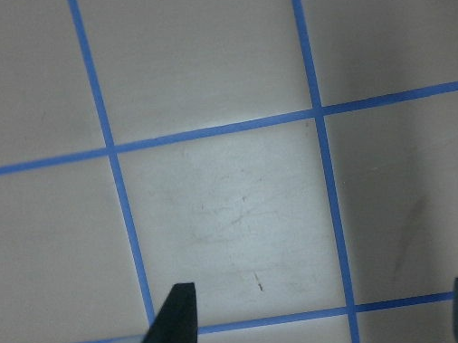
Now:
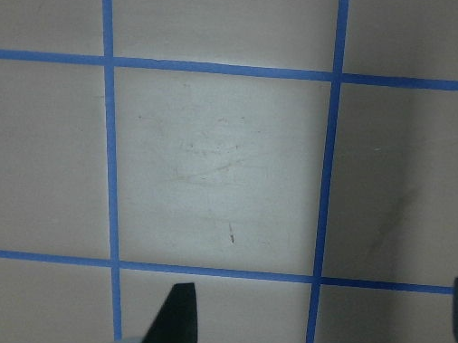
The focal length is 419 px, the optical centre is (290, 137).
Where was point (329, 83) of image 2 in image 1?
[312, 119]
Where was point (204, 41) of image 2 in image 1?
[190, 110]
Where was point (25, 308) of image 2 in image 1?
out of view
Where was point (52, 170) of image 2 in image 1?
[82, 261]
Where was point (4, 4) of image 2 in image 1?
[12, 123]
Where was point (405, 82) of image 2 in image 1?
[382, 101]
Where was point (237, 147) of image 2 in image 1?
[244, 199]
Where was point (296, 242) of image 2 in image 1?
[322, 276]
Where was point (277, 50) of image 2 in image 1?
[257, 101]
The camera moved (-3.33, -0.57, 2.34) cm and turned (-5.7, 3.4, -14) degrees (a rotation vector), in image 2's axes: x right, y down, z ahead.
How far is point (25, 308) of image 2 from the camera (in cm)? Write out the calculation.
Match in image 1: out of view, so can't triangulate
Depth by eye ~ 51.8 cm
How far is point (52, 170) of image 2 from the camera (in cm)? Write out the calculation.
Match in image 1: (82, 261)
Lens distortion: small
With the camera's turn undone = (82, 261) rotated by (5.7, -3.4, 14) degrees = (35, 163)
Disparity in x = 35 - 52 = -17 px
Pixels from centre = 35 - 290 = -255 px
Depth = (focal length * move right - pixels from centre * move ahead) / disparity = (419 * (-3.33) - (-255) * 2.34) / (-17) = (-1395.27 - (-596.7)) / (-17) = -798.57 / (-17) = 47.0 cm
